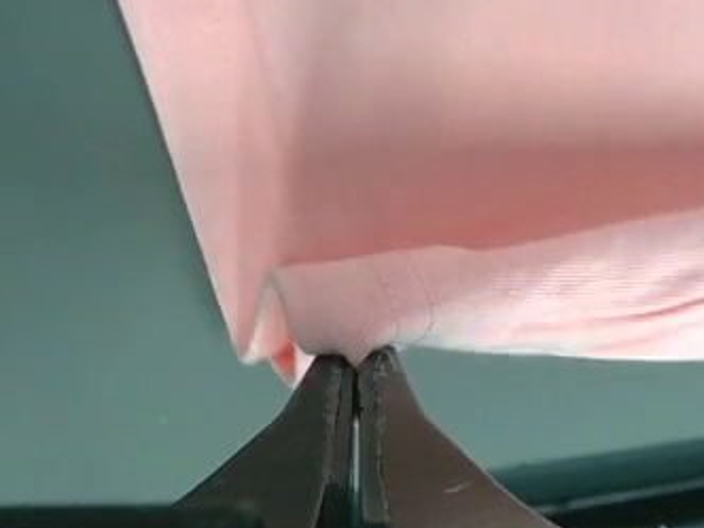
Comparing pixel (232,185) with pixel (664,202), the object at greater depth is pixel (664,202).
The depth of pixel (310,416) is 10.5 centimeters.
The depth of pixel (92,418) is 20.3 centimeters.
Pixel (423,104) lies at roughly 18.5 centimeters from the camera.
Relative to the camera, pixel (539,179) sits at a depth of 20.1 centimeters.
